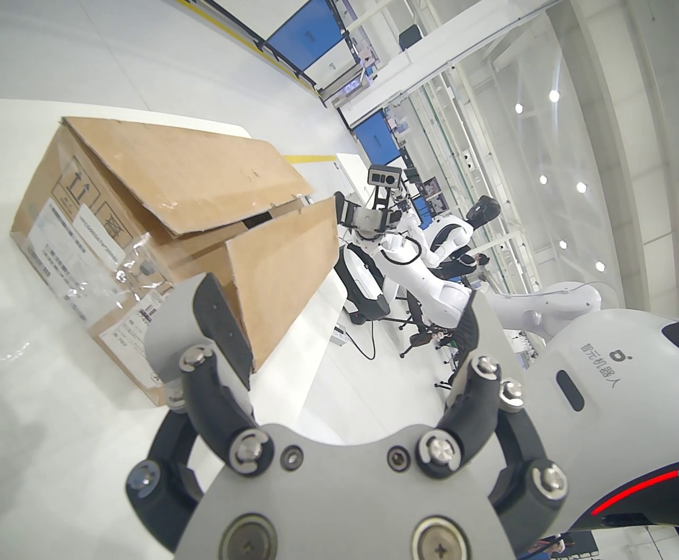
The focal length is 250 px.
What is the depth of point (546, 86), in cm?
566.1
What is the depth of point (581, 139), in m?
5.83
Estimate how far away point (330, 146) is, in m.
4.29
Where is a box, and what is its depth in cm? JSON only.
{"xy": [125, 210], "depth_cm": 17.8}
